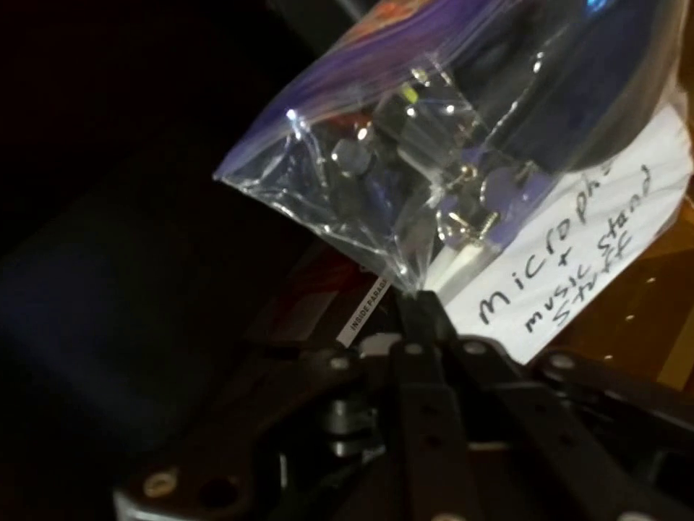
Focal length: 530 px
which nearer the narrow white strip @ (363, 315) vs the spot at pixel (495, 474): the spot at pixel (495, 474)
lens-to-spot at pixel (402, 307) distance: 15.3 cm
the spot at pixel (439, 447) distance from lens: 8.7 cm
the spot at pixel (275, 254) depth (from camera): 62.0 cm
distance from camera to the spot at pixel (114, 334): 53.8 cm
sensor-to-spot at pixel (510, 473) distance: 9.0 cm
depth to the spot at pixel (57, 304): 52.2 cm
